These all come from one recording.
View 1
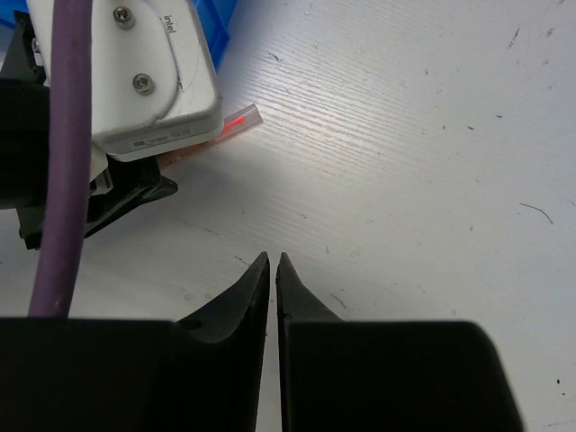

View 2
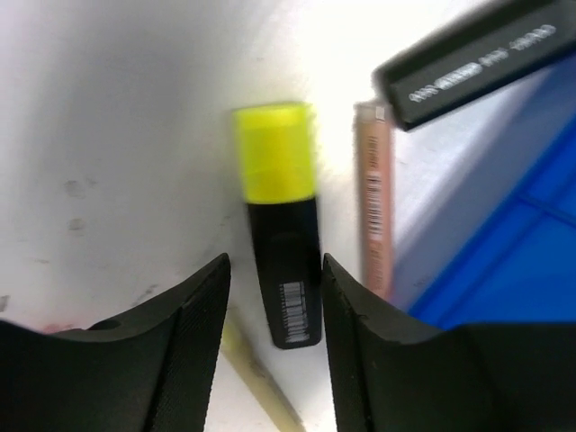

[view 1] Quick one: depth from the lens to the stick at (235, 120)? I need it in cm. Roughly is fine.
The stick at (235, 120) sits about 26 cm away.

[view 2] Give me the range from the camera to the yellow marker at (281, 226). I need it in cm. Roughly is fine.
I'd estimate 13 cm.

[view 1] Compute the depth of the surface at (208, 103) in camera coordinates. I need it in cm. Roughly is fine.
About 10 cm.

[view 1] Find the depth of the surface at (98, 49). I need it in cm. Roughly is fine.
Close to 10 cm.

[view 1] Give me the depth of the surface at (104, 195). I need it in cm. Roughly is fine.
I'd estimate 17 cm.

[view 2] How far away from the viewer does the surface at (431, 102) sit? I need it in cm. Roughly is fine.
12 cm or so.

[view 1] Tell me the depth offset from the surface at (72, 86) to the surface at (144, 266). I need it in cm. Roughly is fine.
It's 20 cm farther away.

